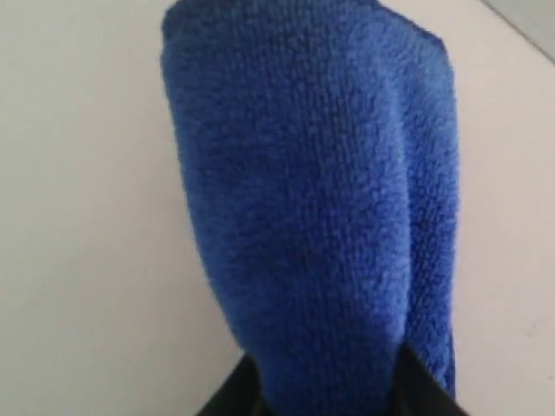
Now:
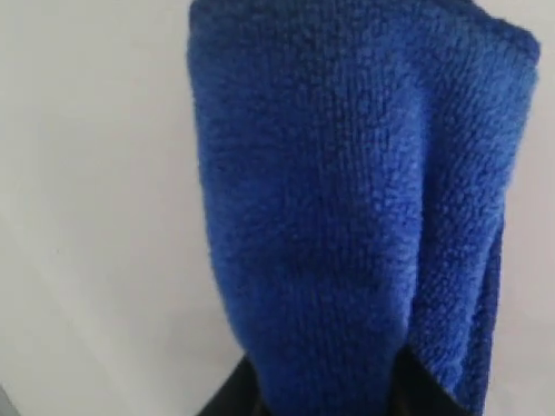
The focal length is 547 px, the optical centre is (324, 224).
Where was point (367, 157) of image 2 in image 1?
moved
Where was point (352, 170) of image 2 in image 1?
moved
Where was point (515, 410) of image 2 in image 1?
out of view
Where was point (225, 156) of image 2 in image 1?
moved
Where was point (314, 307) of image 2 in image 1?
moved
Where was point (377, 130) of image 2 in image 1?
moved
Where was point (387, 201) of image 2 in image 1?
moved
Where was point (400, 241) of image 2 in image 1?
moved
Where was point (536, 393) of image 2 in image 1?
out of view
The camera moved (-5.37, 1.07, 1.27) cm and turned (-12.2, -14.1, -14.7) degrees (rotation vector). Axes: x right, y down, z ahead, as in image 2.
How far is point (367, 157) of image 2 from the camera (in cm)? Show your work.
Match in image 1: it moved, so can't triangulate
Estimated depth ≈ 8.4 cm
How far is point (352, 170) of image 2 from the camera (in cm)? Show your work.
Match in image 1: it moved, so can't triangulate
Estimated depth ≈ 8.4 cm
